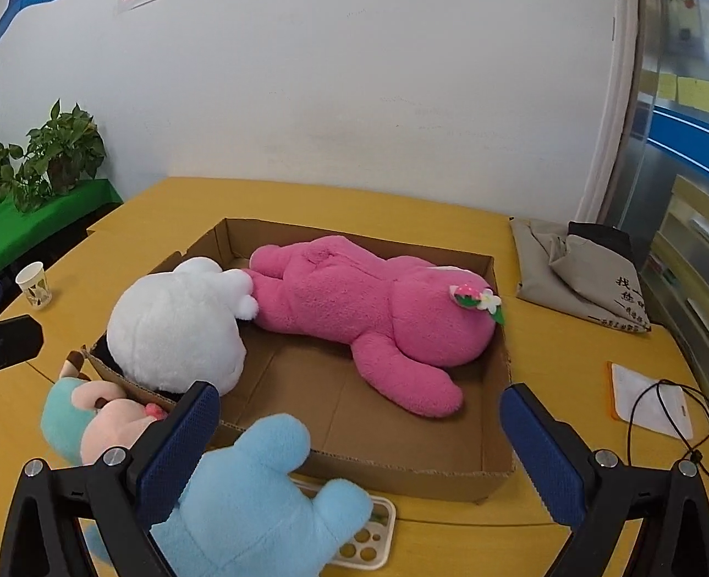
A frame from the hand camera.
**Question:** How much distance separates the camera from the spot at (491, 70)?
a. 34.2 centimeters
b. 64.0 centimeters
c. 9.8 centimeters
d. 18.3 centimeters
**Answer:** b

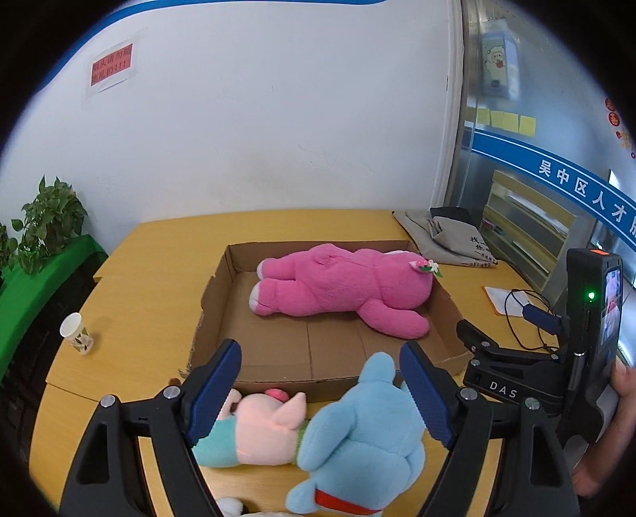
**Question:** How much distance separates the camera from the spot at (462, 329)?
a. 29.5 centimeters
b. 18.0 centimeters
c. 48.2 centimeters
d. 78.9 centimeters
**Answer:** b

